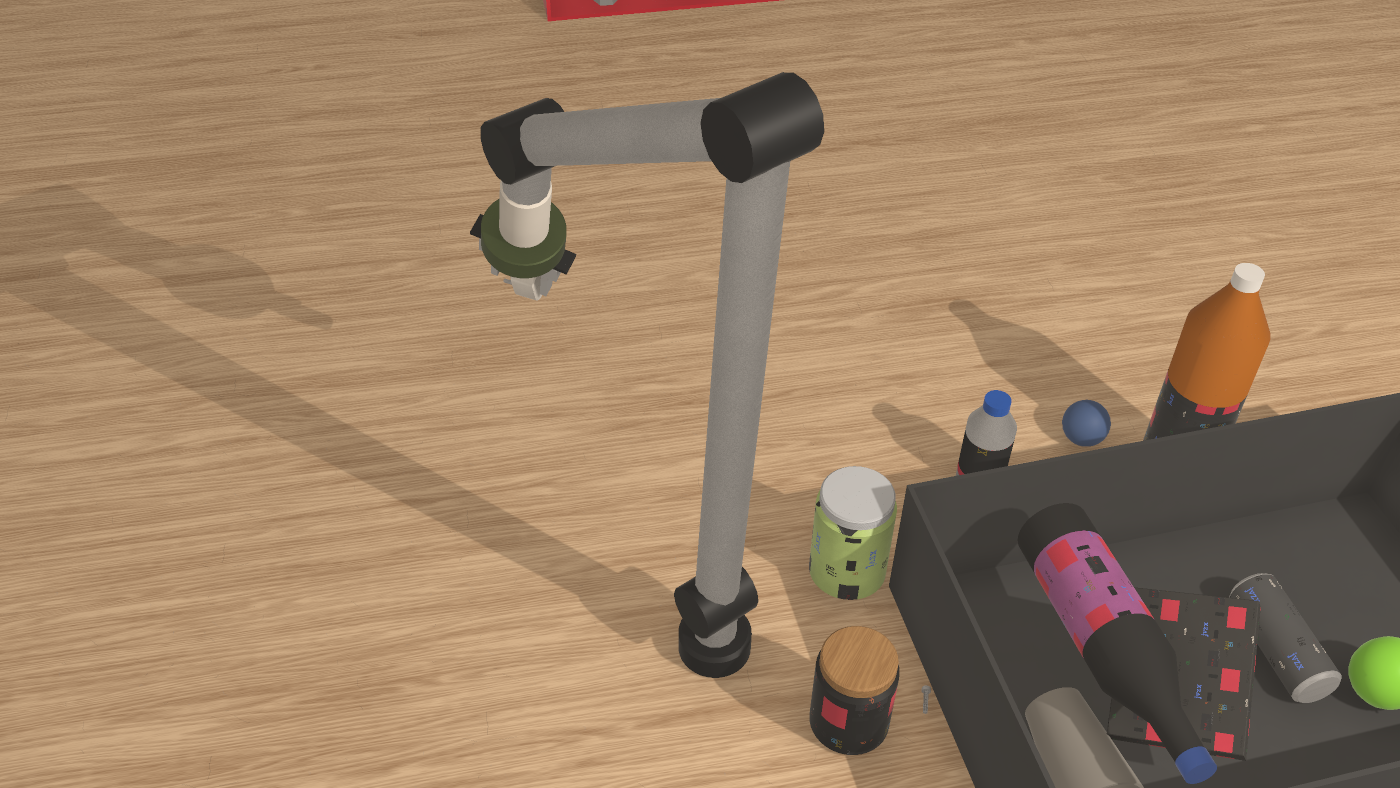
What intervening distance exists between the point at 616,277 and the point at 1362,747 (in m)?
1.06

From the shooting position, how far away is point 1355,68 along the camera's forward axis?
2.27m

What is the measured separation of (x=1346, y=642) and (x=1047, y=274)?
64.4 centimetres

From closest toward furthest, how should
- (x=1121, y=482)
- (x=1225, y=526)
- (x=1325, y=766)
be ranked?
1. (x=1325, y=766)
2. (x=1121, y=482)
3. (x=1225, y=526)

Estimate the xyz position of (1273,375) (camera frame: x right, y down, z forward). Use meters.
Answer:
(0.737, -0.024, 1.744)

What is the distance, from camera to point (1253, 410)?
5.575 feet

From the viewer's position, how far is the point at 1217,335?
1430mm

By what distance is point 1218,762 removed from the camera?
1.35 meters

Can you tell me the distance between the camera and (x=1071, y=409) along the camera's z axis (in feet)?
5.35

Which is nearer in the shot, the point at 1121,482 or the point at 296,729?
the point at 296,729

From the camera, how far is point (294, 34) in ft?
7.57

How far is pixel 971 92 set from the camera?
220.3 cm

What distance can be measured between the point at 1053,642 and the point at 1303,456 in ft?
1.19

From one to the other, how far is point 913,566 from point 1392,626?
1.758ft

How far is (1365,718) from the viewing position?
4.546ft

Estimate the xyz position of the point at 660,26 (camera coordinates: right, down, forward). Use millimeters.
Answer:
(-68, -633, 2339)

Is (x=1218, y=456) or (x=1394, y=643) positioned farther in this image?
(x=1218, y=456)
